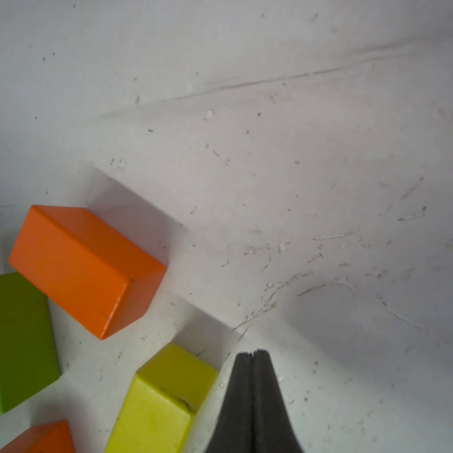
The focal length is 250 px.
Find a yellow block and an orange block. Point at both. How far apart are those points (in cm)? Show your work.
Yellow block: at (172, 382), depth ~ 10.9 cm
Orange block: at (71, 255), depth ~ 11.2 cm
Difference across the image ~ 6.8 cm
Depth difference = 11.2 - 10.9 = 0.3 cm
Straight-line distance = sqrt(difference across the image**2 + depth difference**2) = sqrt(6.8**2 + 0.3**2) = 6.8 cm
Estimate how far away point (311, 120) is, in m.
0.118
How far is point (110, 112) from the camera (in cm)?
13.9
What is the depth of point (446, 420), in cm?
10.7
